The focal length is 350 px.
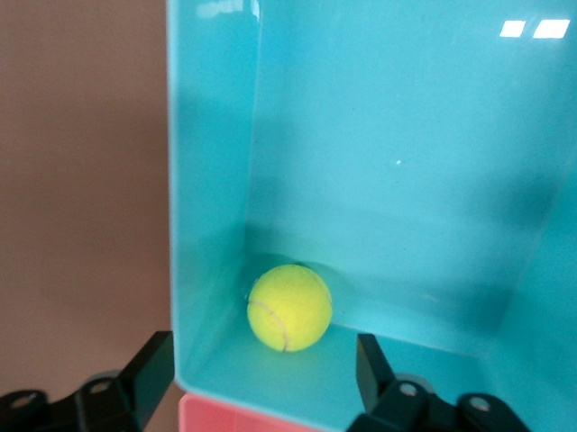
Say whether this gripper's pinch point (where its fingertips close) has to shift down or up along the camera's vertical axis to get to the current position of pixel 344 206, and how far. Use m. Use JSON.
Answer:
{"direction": "up", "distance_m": 0.068}

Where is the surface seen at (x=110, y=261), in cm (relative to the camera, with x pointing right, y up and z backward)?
(-17.4, -4.3, -33.5)

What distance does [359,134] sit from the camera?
0.799 ft

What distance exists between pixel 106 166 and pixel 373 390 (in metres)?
0.279

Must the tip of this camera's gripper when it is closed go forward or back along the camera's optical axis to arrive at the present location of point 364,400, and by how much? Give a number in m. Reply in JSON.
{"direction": "back", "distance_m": 0.032}

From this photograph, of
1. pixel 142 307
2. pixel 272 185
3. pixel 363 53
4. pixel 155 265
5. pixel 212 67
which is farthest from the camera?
pixel 142 307

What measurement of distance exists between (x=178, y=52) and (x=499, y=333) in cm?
29.3

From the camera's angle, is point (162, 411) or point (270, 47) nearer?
point (270, 47)

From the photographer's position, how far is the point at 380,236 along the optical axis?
0.266 meters

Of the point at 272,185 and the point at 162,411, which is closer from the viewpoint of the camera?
the point at 272,185

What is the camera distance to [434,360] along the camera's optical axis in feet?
0.914

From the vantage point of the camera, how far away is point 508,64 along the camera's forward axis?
0.209m

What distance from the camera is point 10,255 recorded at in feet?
1.194

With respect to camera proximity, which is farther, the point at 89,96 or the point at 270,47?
the point at 89,96

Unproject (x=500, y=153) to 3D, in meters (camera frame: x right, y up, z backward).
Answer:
(0.138, 0.042, -0.227)

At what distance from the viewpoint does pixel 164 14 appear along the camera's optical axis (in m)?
0.245

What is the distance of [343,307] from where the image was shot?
11.64 inches

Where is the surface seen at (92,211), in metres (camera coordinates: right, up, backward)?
(-0.183, 0.005, -0.319)

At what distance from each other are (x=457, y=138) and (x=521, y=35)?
0.066 m

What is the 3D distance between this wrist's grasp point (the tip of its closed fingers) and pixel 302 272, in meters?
0.100

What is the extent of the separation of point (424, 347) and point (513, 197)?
0.458 feet

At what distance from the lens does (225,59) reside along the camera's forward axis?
8.01 inches

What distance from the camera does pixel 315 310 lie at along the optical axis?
25.0 centimetres

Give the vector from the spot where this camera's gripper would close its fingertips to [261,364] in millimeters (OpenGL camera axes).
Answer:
(-11, -50, -95)

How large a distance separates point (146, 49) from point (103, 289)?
0.765 ft

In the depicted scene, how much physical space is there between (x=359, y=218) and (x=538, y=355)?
14.5 centimetres

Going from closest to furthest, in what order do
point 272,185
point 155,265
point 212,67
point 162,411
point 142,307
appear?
point 212,67
point 272,185
point 155,265
point 142,307
point 162,411
